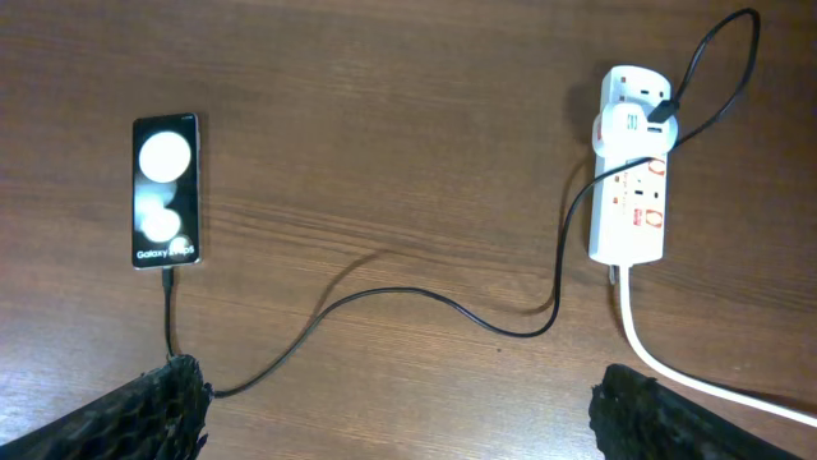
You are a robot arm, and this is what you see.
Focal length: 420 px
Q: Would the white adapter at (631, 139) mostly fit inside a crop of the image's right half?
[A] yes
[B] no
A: A
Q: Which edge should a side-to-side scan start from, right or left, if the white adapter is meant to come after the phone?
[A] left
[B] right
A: A
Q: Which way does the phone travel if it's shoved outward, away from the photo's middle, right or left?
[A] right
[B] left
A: B
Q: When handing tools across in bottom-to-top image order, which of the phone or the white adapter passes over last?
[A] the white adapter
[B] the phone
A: A
